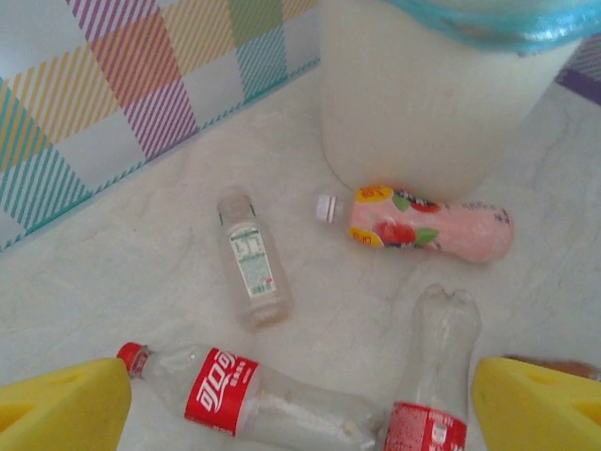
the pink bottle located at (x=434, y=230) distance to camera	0.413 m
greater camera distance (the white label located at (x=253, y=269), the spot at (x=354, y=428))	the white label located at (x=253, y=269)
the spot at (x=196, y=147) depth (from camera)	0.550 m
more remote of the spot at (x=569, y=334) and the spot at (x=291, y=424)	the spot at (x=569, y=334)
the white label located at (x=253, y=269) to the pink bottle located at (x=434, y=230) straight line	0.192 m
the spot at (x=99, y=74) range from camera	0.436 m
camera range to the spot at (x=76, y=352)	0.400 m
